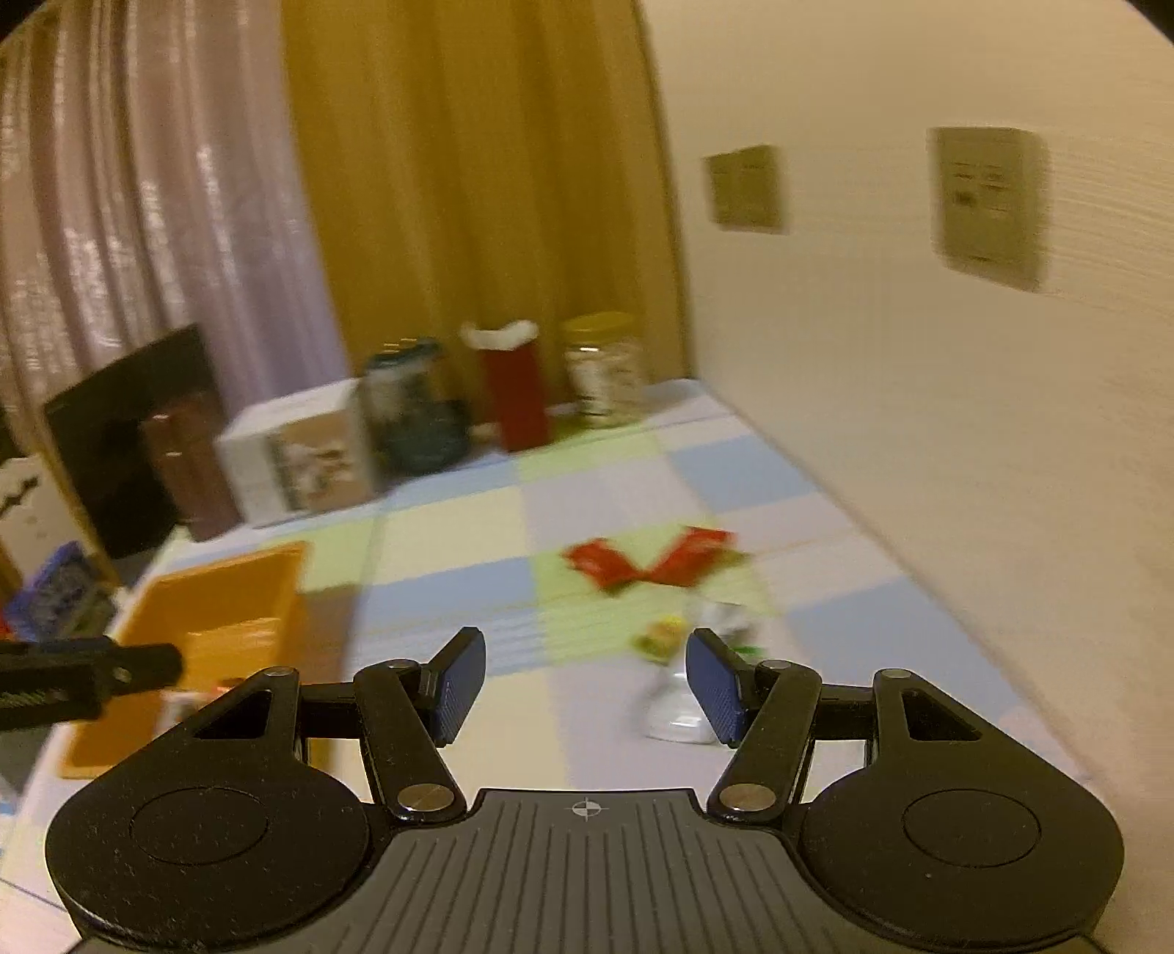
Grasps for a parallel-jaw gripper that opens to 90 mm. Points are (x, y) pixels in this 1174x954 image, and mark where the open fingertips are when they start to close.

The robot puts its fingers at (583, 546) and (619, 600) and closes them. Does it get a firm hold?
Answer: Yes

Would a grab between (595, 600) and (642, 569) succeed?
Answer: No

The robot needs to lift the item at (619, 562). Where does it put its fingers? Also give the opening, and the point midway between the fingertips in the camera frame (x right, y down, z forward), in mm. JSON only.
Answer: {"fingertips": [[564, 588], [635, 547]], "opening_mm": 74, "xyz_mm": [15, 51, 467]}

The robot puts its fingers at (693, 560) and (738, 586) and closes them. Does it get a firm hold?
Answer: No

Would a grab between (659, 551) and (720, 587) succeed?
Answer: Yes

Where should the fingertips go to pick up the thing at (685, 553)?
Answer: [[666, 544], [721, 586]]

